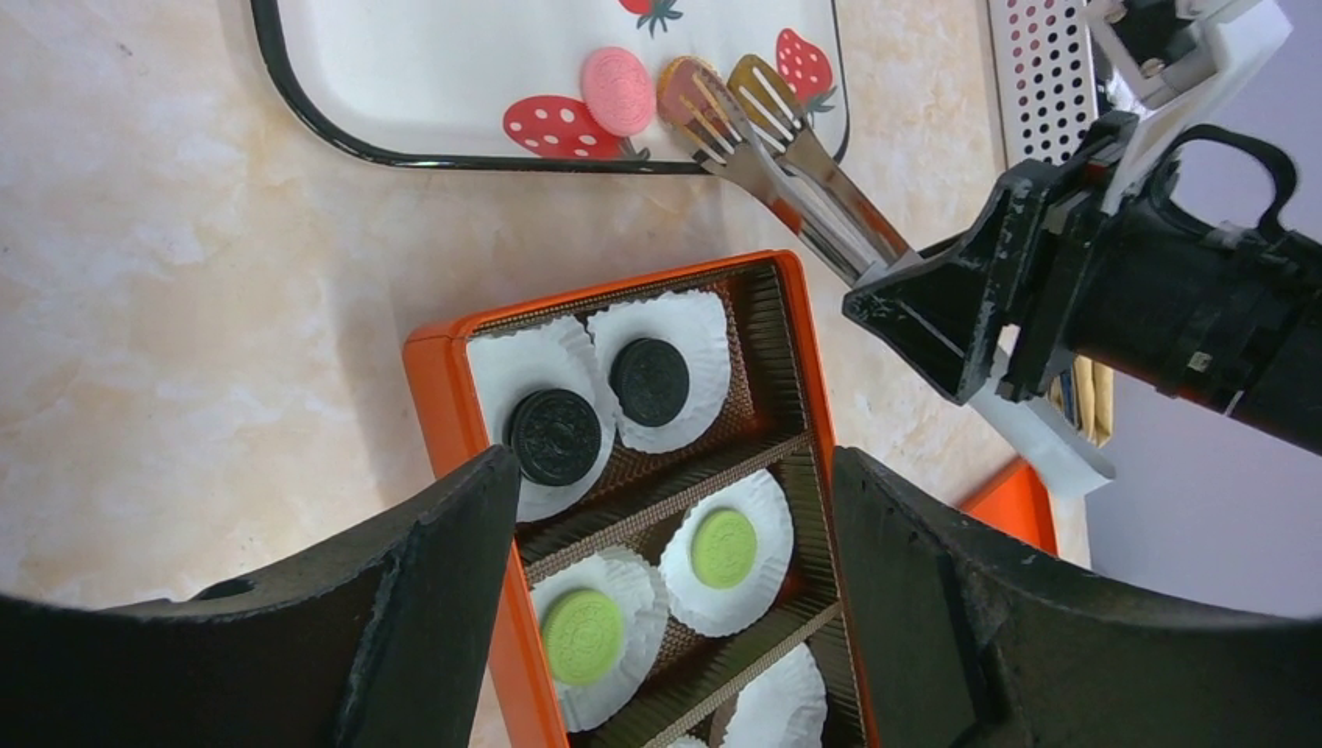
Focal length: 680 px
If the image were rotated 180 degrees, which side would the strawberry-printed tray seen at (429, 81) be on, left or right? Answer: right
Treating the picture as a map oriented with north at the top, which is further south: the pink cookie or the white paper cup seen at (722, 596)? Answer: the white paper cup
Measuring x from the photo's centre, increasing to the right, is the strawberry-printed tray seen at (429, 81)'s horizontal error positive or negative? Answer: negative
